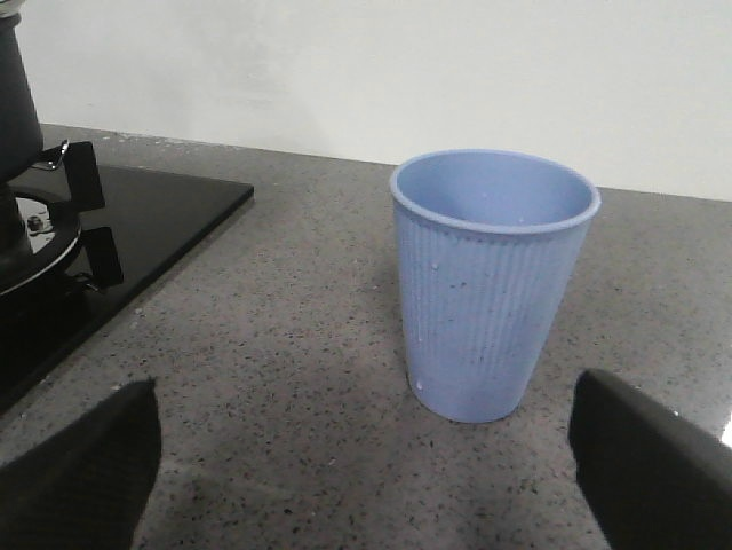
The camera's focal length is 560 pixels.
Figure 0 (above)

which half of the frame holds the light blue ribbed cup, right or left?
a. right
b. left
a. right
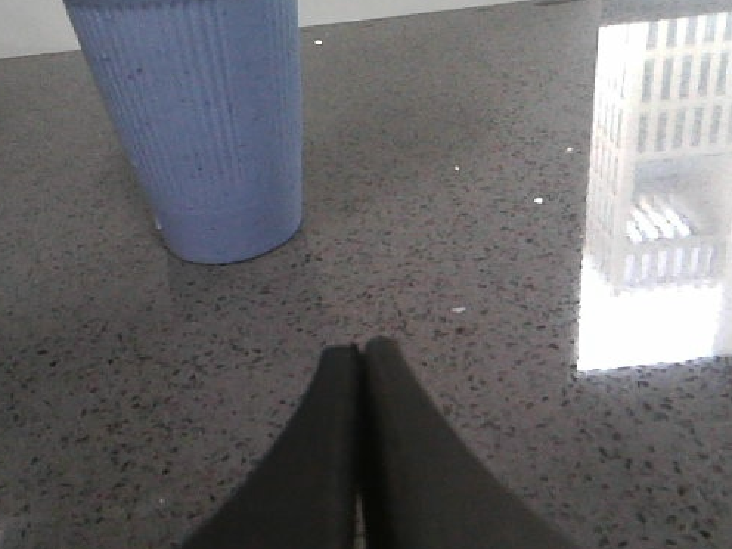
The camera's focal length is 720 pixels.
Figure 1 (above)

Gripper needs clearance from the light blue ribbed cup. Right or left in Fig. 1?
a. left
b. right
b. right
